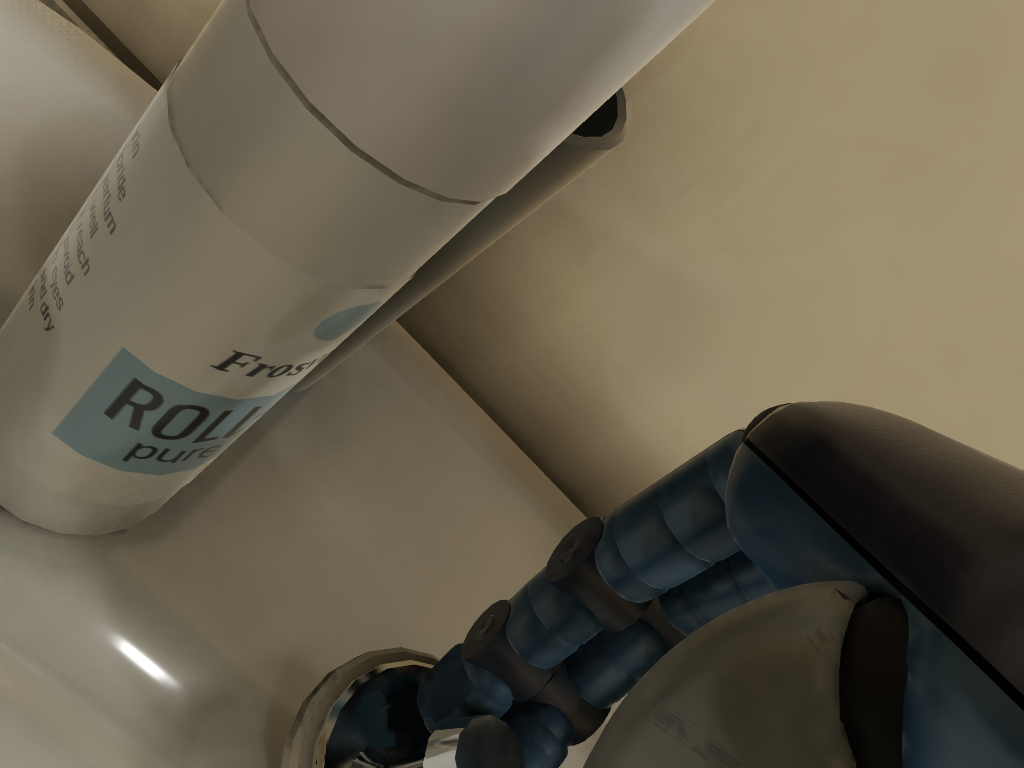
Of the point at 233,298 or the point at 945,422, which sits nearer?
the point at 233,298

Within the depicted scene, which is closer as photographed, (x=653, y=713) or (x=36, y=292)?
(x=653, y=713)

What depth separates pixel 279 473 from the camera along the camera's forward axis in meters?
0.204

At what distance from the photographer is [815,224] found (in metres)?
0.219

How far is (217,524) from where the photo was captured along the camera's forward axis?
187 mm

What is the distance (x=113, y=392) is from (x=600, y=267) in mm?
142

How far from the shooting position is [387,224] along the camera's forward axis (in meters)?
0.111

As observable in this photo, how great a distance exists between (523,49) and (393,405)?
0.161 meters

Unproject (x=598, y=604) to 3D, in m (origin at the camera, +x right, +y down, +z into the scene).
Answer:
(0.013, 0.034, 0.139)

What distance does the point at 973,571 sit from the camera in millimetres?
71

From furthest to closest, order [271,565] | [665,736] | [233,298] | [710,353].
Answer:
[710,353] > [271,565] > [233,298] > [665,736]

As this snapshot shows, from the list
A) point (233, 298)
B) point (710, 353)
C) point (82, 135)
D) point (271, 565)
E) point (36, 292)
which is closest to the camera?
point (233, 298)

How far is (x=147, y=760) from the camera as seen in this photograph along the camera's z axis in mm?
158

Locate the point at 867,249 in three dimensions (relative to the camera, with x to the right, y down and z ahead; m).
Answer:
(0.087, -0.033, 0.218)

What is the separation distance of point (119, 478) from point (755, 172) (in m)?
0.157

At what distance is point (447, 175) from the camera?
10.5 cm

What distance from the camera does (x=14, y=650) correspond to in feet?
0.497

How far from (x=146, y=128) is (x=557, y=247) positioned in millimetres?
141

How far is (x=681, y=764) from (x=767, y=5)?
172 millimetres

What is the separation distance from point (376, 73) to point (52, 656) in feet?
0.389

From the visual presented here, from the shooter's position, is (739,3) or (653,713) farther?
(739,3)

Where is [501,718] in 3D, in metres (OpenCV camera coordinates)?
(-0.002, 0.057, 0.153)

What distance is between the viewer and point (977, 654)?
2.54 inches
